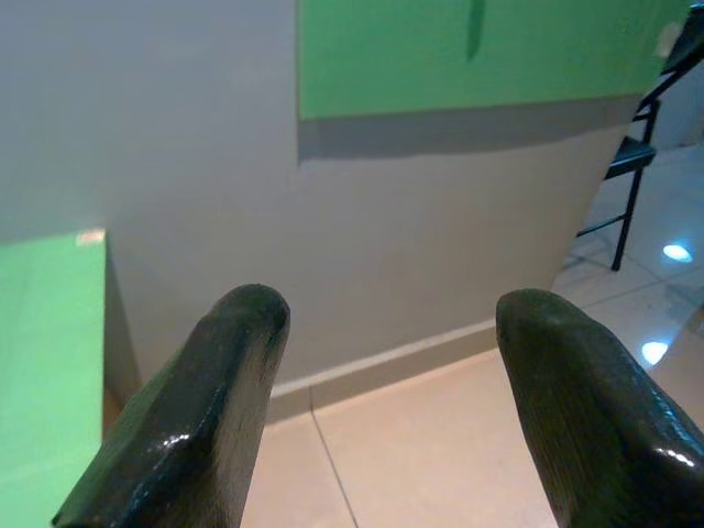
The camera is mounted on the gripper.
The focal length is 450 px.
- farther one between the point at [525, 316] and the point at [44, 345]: point at [44, 345]
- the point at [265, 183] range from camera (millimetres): 572
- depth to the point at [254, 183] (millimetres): 566
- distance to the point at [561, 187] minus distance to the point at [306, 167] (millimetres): 262
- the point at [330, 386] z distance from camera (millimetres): 929
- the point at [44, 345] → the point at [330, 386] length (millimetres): 599
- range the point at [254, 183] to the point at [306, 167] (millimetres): 70
